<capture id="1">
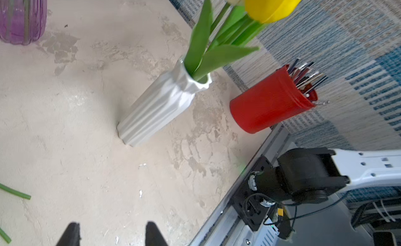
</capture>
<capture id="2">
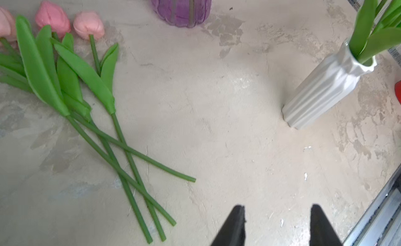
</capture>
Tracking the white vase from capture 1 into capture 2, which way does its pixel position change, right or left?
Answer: Right.
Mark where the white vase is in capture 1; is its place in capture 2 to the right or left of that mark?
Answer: Right.
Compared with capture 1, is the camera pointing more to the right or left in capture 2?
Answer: Left.
